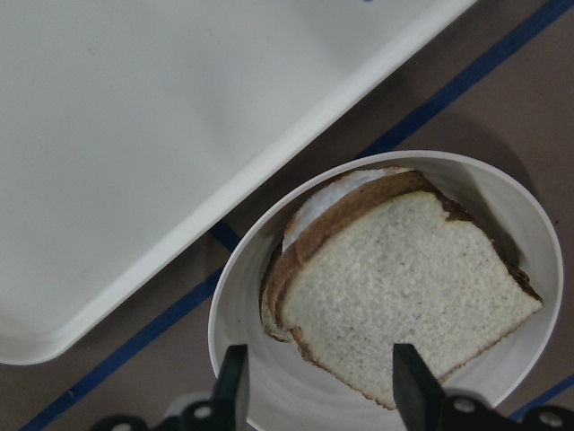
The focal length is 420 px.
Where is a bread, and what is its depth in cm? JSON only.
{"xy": [395, 265], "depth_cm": 18.8}
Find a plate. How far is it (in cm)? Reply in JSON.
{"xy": [296, 395], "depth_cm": 25.9}
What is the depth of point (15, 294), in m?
0.22
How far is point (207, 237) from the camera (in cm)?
22.3
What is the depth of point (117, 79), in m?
0.19
